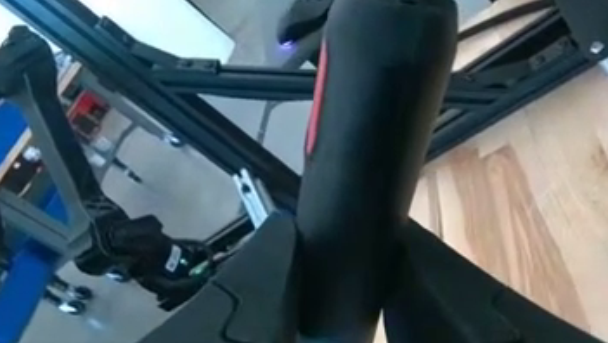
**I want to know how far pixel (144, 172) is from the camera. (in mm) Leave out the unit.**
4258

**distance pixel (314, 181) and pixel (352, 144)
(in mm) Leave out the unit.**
10

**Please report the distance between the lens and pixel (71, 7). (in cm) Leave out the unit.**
46.7

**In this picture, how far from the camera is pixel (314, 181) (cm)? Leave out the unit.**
8.8

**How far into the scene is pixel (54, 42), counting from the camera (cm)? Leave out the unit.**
47.8

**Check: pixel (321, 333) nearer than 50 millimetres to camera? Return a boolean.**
False

